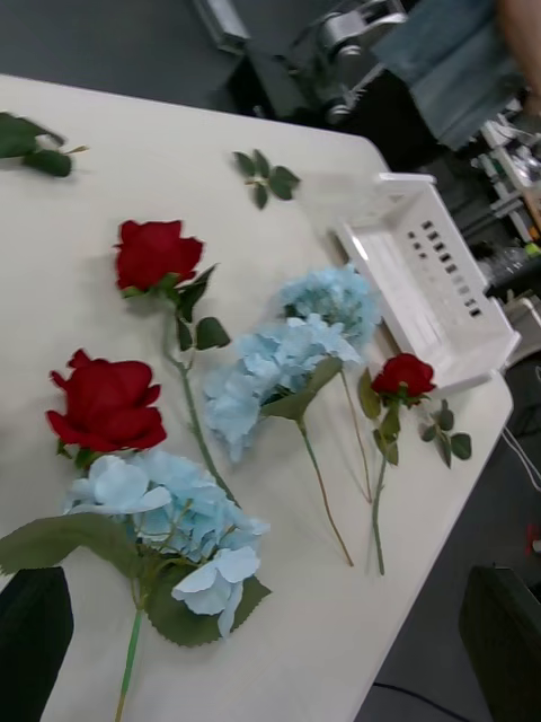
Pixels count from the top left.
depth at the point at (510, 535): 234.2 cm
depth reading for the point at (330, 704): 41.4 cm
the point at (214, 328) observed depth: 42.1 cm
the point at (124, 345) distance to camera: 41.5 cm
